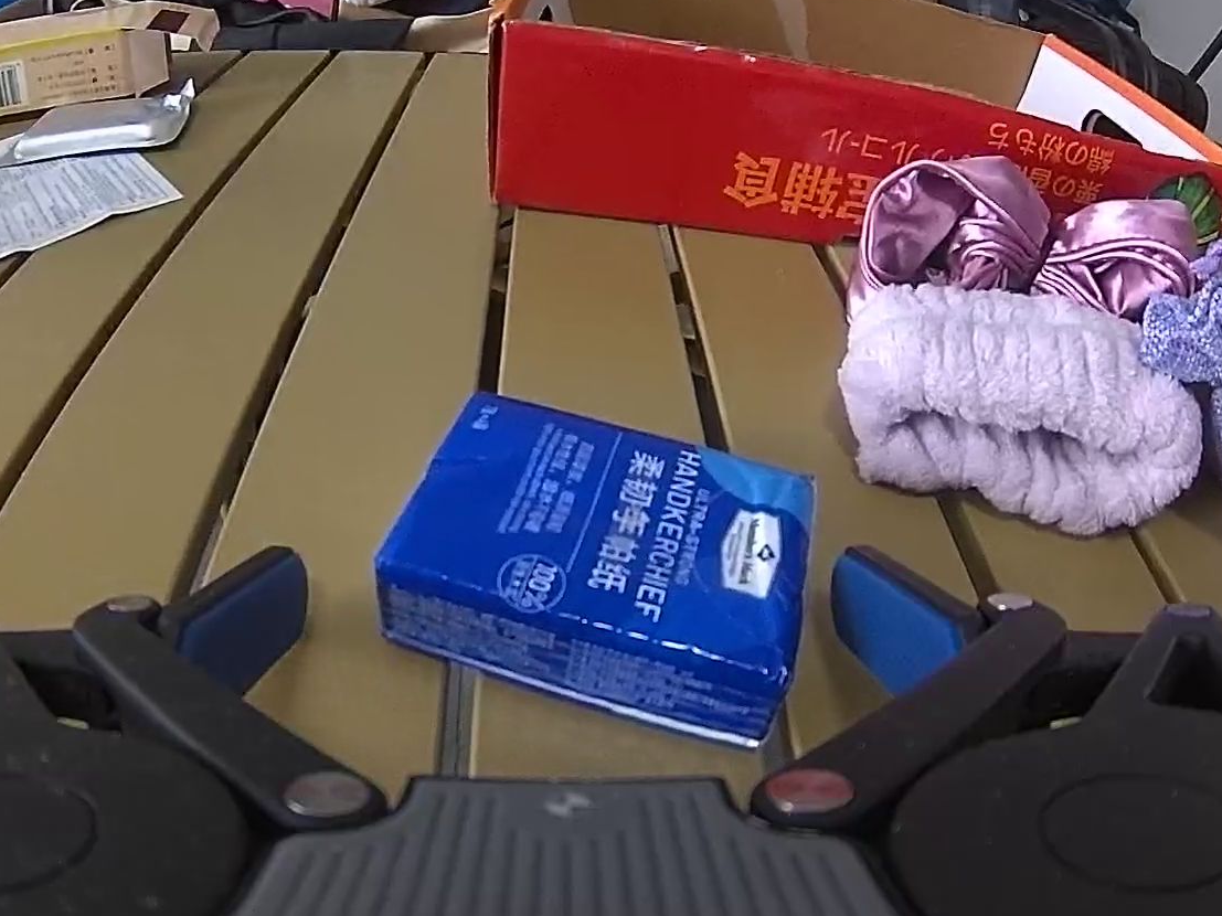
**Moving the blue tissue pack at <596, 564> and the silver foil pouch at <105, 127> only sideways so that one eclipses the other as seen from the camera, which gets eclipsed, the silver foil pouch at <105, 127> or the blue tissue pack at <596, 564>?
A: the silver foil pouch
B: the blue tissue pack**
A

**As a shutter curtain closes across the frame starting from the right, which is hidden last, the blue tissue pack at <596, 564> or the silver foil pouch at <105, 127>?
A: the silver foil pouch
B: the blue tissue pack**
A

